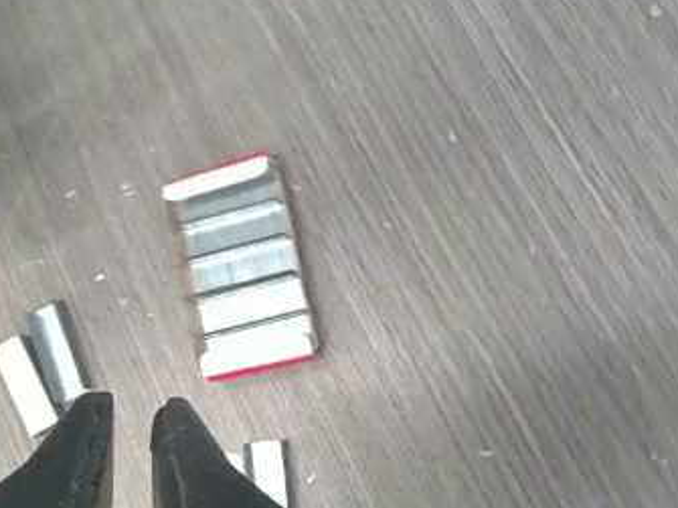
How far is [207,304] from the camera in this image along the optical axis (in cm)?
30.1

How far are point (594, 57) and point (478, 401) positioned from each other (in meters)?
0.115

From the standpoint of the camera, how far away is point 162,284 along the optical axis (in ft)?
1.016

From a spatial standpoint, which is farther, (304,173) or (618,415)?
(304,173)

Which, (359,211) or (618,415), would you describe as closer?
(618,415)

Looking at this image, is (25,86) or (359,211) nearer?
(359,211)

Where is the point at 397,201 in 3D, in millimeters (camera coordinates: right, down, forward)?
(18, -17, 304)

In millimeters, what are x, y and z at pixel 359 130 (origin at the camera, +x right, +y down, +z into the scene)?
(5, -42, 310)

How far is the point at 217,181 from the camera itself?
0.300 meters

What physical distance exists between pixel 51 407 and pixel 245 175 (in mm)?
108

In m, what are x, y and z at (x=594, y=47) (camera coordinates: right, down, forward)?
(0.078, -0.065, 0.304)

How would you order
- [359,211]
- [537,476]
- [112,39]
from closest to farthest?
[537,476]
[359,211]
[112,39]

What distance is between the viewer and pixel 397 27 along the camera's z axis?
0.314m

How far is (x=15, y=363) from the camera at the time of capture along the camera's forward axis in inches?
12.00

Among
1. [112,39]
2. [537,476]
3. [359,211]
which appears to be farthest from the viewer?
[112,39]

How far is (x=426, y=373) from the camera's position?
0.961ft

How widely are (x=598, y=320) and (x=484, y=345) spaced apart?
3.4 centimetres

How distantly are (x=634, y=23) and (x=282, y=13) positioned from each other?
113 millimetres

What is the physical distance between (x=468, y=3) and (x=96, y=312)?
0.545ft

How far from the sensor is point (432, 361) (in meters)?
0.293

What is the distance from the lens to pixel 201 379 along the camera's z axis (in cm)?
30.2

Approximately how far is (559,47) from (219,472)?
0.778 ft

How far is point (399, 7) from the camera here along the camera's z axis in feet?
1.035
